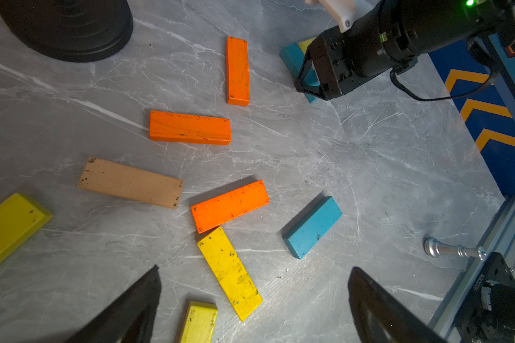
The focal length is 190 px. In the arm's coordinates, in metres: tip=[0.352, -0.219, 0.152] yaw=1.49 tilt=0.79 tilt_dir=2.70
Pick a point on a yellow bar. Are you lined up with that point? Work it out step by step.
Yellow bar: pixel (215, 246)
Spot straight below the gripper: (217, 249)
Gap right in the picture ≈ -0.003 m
Gap up in the picture ≈ 0.003 m
Picture right, in the arm's axes = (cos(yaw), sin(yaw)) = (cos(1.49), sin(1.49)) = (0.081, 0.997)
Picture up, in the arm's axes = (-sin(yaw), cos(yaw)) = (-0.997, 0.081)
Move = gap right × picture right + gap up × picture up = -0.003 × (0.081, 0.997) + 0.003 × (-0.997, 0.081) = (-0.003, -0.003) m
New position = tip + move = (0.352, -0.219) + (-0.003, -0.003) = (0.349, -0.222) m
Distance to move = √((-0.003)² + (-0.003)²) = 0.004 m
Lined up (within 0.02 m)? 0.004 < 0.02, so yes
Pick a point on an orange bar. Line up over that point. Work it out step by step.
Orange bar: pixel (228, 206)
Spot straight below the gripper: (217, 249)
Gap right in the picture ≈ 0.010 m
Gap up in the picture ≈ 0.042 m
Picture right, in the arm's axes = (cos(yaw), sin(yaw)) = (cos(1.49), sin(1.49)) = (0.081, 0.997)
Picture up, in the arm's axes = (-sin(yaw), cos(yaw)) = (-0.997, 0.081)
Move = gap right × picture right + gap up × picture up = 0.010 × (0.081, 0.997) + 0.042 × (-0.997, 0.081) = (-0.041, 0.013) m
New position = tip + move = (0.352, -0.219) + (-0.041, 0.013) = (0.311, -0.206) m
Distance to move = √((-0.041)² + 0.013²) = 0.043 m
Lined up before moving (within 0.02 m)? 0.043 ≥ 0.02, so no
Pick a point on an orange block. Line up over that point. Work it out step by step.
Orange block: pixel (173, 127)
Spot straight below the gripper: (217, 249)
Gap right in the picture ≈ -0.056 m
Gap up in the picture ≈ 0.122 m
Picture right, in the arm's axes = (cos(yaw), sin(yaw)) = (cos(1.49), sin(1.49)) = (0.081, 0.997)
Picture up, in the arm's axes = (-sin(yaw), cos(yaw)) = (-0.997, 0.081)
Move = gap right × picture right + gap up × picture up = -0.056 × (0.081, 0.997) + 0.122 × (-0.997, 0.081) = (-0.126, -0.046) m
New position = tip + move = (0.352, -0.219) + (-0.126, -0.046) = (0.226, -0.265) m
Distance to move = √((-0.126)² + (-0.046)²) = 0.134 m
Lined up before moving (within 0.02 m)? 0.134 ≥ 0.02, so no
